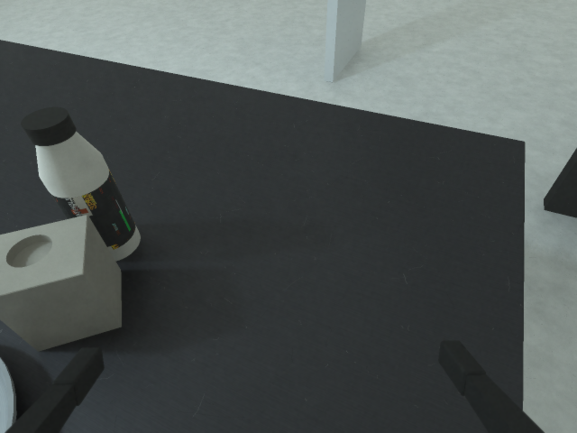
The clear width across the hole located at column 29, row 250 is 29 mm.
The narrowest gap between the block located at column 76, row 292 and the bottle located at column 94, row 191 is 12 mm.
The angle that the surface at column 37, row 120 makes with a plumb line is 90°.
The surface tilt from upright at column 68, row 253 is 90°.
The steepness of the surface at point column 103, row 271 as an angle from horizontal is 90°.
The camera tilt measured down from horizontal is 46°.
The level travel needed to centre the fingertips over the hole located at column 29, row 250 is 208 mm.
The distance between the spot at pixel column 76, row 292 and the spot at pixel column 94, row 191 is 79 mm.
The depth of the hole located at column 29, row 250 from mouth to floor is 7 mm.
